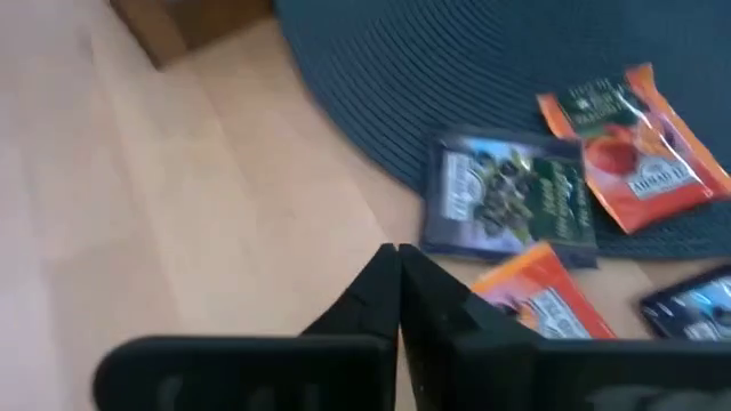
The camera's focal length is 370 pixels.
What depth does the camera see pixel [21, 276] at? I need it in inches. 6.4 in.
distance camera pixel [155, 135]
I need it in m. 0.190 m.
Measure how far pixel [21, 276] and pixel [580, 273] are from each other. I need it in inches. 9.6 in.
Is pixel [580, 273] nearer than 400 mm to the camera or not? Yes.
